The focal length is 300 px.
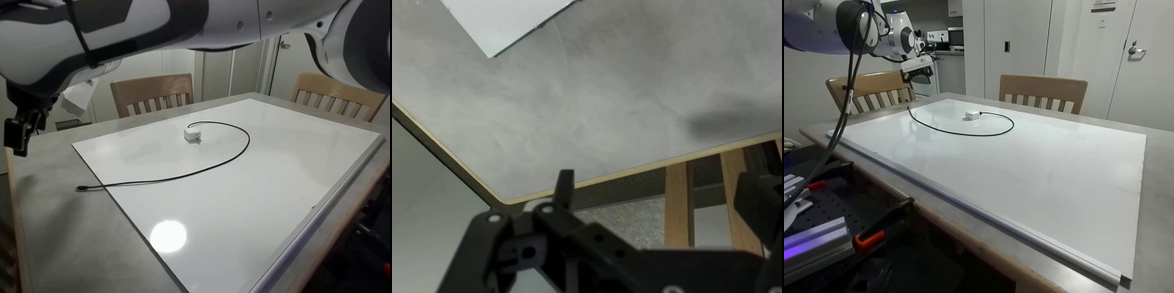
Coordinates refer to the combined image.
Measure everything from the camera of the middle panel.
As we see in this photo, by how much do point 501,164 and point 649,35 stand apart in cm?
20.6

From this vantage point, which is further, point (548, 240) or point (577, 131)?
point (577, 131)

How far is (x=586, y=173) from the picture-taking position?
292 millimetres

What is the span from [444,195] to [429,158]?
200 millimetres

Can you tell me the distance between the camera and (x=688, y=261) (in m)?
0.088

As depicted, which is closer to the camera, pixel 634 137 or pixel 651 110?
pixel 651 110

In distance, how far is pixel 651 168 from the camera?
0.266m

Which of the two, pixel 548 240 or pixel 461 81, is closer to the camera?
pixel 548 240

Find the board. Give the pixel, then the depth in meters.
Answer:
(501,19), 0.211 meters

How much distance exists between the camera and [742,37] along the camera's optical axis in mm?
175

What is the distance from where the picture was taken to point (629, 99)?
225mm

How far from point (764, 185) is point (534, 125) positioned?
19.2cm

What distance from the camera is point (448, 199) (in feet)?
4.990

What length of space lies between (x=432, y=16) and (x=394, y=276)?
1.342 metres

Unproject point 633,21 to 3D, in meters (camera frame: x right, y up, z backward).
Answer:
(0.030, 0.079, -0.188)

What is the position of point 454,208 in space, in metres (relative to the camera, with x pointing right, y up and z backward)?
(-0.659, -0.311, -1.524)

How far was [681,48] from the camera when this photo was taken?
189 millimetres

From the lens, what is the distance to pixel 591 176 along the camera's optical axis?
0.962 ft
